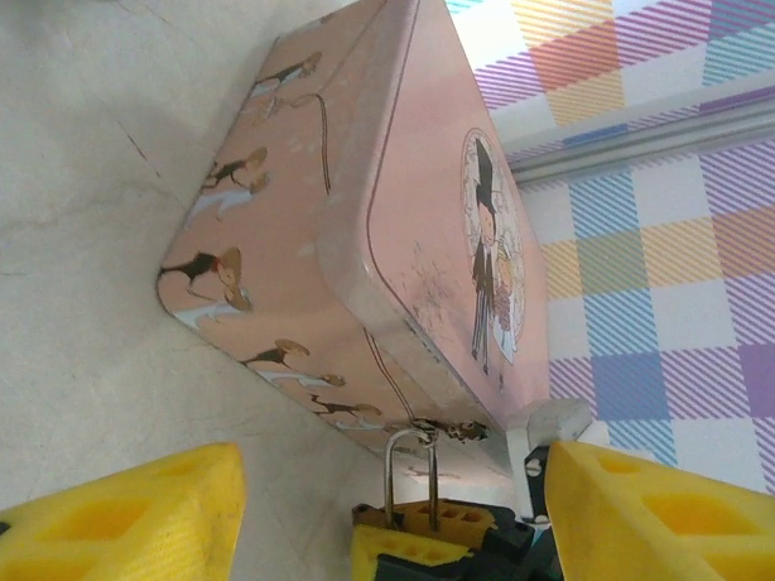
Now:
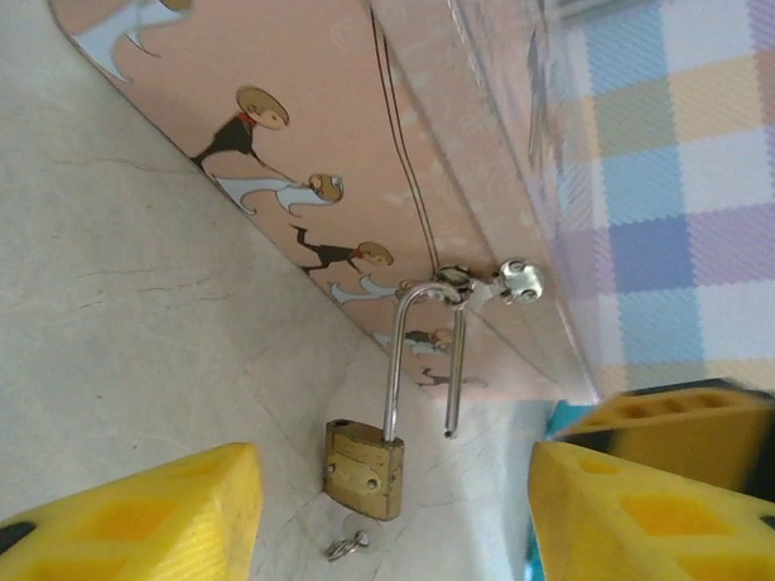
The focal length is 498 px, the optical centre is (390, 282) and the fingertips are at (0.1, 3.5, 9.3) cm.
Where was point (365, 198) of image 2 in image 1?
[360, 386]
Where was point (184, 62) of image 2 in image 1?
[245, 325]
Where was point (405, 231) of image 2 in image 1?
[389, 402]
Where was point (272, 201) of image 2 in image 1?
[294, 382]
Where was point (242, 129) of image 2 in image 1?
[277, 353]
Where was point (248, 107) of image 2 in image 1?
[282, 346]
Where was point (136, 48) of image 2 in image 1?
[213, 320]
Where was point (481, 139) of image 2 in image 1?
[434, 372]
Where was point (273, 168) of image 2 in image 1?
[296, 370]
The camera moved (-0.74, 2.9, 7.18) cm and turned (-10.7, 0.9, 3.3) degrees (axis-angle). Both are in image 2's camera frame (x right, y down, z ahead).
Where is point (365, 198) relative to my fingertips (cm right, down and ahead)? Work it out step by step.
Same point in image 1: (360, 386)
Lens distortion: small
Without the rotation = (360, 386) rotated by (10.7, -0.9, -3.3) degrees = (356, 293)
Disparity in y = 293 - 198 = 95 px
Pixels from centre = 293 - 282 = 11 px
Depth = (focal length * move down - pixels from centre * move ahead) / disparity = (498 * 2.9 - 11 * 7.18) / 95 = (1444.2 - 78.98) / 95 = 1365.22 / 95 = 14.4 cm
Right of the camera = (x - centre x) * depth / focal length = (365 - 390) * 14.4 / 498 = -0.7 cm
Down from the camera = (y - centre y) * depth / focal length = (198 - 282) * 14.4 / 498 = -2.4 cm
From the fingertips = (right, down, depth) - fingertips = (-0.7, -2.4, 14.4) - (0.1, 3.5, 9.3) = (-0.8, -5.9, 5.1) cm
Between the fingers? no
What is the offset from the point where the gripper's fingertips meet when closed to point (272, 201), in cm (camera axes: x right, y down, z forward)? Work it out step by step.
Same point in image 1: (294, 382)
Lens distortion: small
Without the rotation = (294, 382) rotated by (10.7, -0.9, -3.3) degrees = (291, 293)
Disparity in y = 293 - 201 = 92 px
Pixels from centre = 293 - 282 = 11 px
Depth = (focal length * move down - pixels from centre * move ahead) / disparity = (498 * 2.9 - 11 * 7.18) / 92 = (1444.2 - 78.98) / 92 = 1365.22 / 92 = 14.8 cm
Right of the camera = (x - centre x) * depth / focal length = (272 - 390) * 14.8 / 498 = -3.5 cm
Down from the camera = (y - centre y) * depth / focal length = (201 - 282) * 14.8 / 498 = -2.4 cm
From the fingertips = (right, down, depth) - fingertips = (-3.5, -2.4, 14.8) - (0.1, 3.5, 9.3) = (-3.6, -5.9, 5.5) cm
Between the fingers? no
